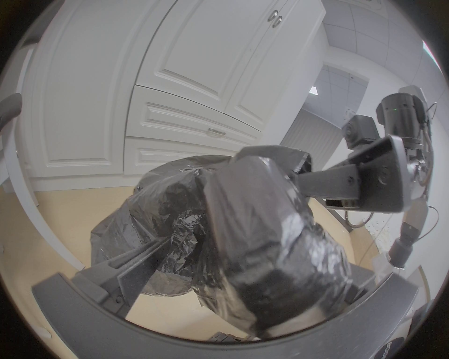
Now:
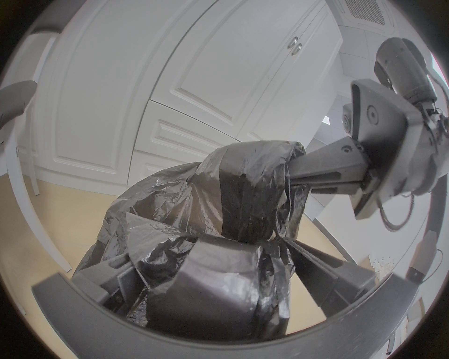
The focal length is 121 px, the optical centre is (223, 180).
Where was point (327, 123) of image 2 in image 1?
[315, 93]
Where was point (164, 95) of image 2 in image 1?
[149, 79]
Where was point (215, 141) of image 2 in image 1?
[203, 116]
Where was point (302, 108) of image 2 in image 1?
[287, 78]
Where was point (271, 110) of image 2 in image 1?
[256, 82]
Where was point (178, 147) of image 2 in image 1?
[169, 127]
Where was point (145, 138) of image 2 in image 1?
[135, 124]
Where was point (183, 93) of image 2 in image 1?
[167, 74]
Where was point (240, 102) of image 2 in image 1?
[225, 76]
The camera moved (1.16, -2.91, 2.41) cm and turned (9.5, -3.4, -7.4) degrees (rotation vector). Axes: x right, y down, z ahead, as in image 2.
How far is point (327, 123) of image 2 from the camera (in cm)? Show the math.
Match in image 1: (315, 93)
Lens distortion: too large to triangulate
Estimated depth: about 342.1 cm
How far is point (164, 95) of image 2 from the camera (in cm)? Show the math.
Match in image 1: (149, 79)
Lens distortion: too large to triangulate
Estimated depth: about 32.6 cm
